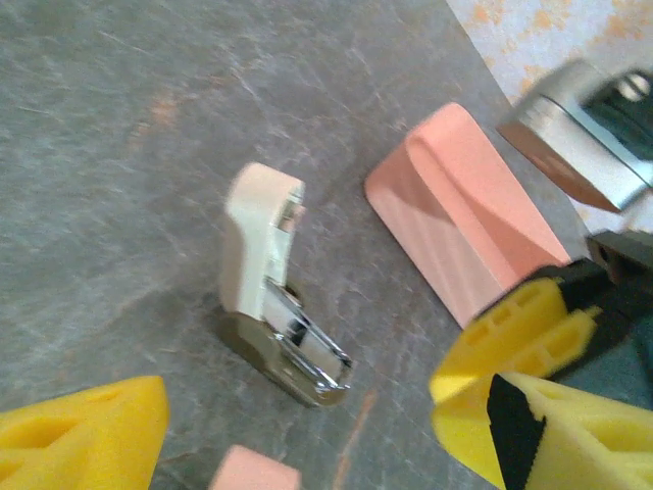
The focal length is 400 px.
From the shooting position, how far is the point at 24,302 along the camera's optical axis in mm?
123

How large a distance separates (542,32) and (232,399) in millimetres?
680

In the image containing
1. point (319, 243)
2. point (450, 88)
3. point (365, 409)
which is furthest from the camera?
point (450, 88)

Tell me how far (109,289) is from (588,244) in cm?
18.3

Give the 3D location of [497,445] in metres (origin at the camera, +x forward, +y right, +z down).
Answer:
(0.090, 0.040, 0.045)

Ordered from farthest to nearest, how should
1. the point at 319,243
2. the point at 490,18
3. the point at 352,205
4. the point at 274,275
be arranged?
the point at 490,18
the point at 352,205
the point at 319,243
the point at 274,275

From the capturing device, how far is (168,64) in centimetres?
20.1

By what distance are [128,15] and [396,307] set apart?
0.684ft

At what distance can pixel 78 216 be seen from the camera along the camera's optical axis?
0.471 feet

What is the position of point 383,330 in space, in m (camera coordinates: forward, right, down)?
(0.220, 0.034, 0.046)

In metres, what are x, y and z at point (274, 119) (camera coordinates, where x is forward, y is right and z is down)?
(0.235, -0.027, -0.074)

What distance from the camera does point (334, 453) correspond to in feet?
0.56

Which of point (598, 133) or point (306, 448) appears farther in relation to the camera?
point (306, 448)

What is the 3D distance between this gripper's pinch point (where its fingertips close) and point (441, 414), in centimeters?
6.0

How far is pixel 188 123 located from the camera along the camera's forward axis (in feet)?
0.63

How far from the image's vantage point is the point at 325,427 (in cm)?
17.2

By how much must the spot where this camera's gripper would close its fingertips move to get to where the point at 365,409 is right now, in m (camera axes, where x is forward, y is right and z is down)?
(0.096, 0.020, 0.043)

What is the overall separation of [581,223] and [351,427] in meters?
0.54

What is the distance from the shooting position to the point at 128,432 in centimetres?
7.8

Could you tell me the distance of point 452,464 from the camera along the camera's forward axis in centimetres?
21.1

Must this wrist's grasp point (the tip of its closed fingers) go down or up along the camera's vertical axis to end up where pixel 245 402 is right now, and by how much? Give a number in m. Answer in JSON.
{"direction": "down", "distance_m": 0.026}

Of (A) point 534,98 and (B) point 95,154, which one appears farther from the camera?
(B) point 95,154

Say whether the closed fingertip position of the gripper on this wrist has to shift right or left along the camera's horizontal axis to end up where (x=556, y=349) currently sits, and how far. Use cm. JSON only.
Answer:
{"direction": "right", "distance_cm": 6.7}

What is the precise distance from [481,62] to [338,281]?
1.705ft

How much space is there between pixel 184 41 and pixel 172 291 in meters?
0.14

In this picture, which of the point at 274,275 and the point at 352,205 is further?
the point at 352,205

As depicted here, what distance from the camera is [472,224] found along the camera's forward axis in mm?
339
